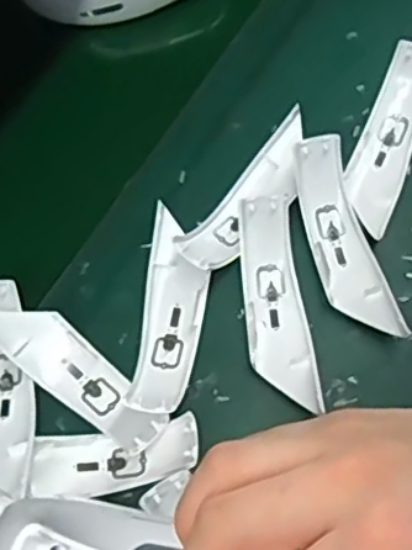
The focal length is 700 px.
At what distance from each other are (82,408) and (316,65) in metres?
0.391

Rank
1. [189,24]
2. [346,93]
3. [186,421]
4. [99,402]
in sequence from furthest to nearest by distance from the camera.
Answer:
[189,24] → [346,93] → [99,402] → [186,421]

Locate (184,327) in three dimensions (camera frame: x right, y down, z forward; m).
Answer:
(-0.018, 0.045, 0.600)

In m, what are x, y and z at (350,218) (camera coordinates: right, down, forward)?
(0.129, -0.049, 0.620)

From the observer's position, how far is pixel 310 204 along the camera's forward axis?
0.623 meters

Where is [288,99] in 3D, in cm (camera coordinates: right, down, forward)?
(7.9, -16.7, 68.2)

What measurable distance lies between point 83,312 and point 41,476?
0.470 ft

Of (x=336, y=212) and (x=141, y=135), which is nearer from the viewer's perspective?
(x=336, y=212)

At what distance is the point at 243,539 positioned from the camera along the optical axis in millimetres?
194

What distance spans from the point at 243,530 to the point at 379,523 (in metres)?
0.038

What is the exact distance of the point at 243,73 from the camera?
0.691 meters

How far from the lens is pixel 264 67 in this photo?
0.691 m

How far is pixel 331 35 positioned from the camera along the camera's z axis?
70.3 cm

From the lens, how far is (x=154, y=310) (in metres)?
0.601

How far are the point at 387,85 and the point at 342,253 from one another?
0.167 metres

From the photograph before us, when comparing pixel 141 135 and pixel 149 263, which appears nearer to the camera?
pixel 149 263

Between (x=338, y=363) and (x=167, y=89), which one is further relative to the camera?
(x=167, y=89)

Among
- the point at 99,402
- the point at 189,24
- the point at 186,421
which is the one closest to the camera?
the point at 186,421

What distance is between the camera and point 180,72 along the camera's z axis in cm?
82.1

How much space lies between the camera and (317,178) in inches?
24.36

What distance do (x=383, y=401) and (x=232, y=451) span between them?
0.394 meters

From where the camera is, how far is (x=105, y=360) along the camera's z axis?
0.586 meters

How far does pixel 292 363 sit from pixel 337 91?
0.275 meters
